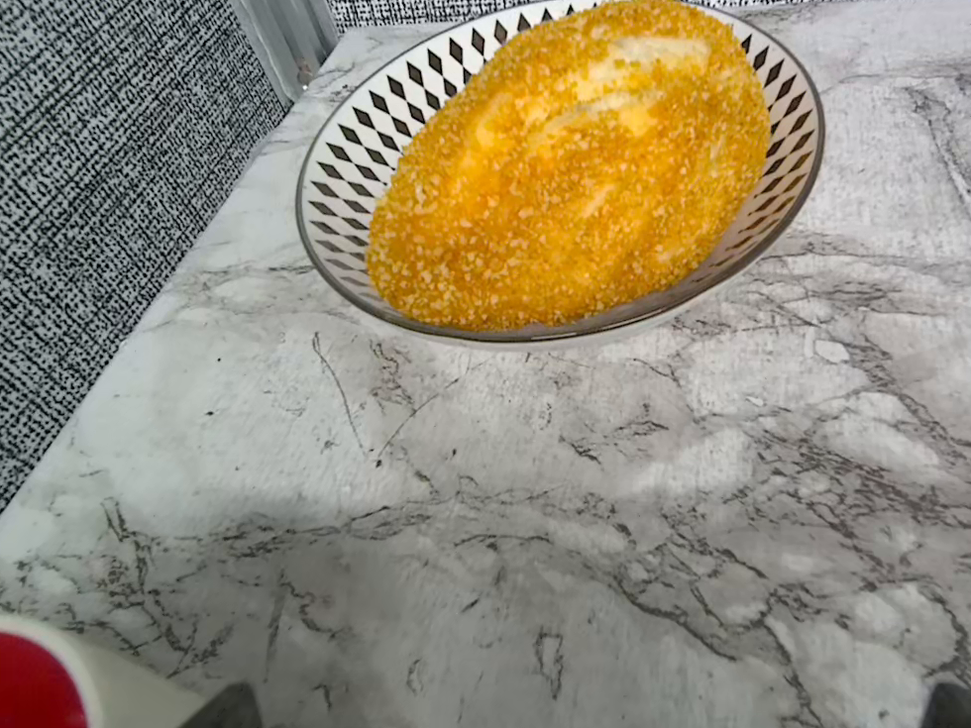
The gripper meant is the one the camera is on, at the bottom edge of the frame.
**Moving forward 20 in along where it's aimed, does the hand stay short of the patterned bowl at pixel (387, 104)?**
Nope.

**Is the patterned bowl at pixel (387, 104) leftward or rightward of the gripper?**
Left.

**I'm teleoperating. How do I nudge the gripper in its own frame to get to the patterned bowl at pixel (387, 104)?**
Left: 3.4 in; up: 1.6 in; forward: 10.0 in.

